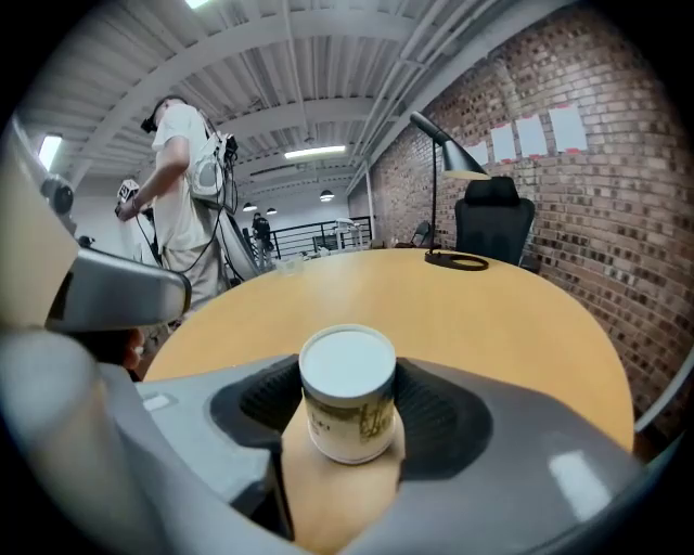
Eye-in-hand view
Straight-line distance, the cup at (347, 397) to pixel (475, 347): 20.3 cm.
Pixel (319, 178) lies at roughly 431.1 cm from the camera.
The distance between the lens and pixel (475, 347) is 17.5 cm.
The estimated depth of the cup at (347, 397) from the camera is 6.7 cm.
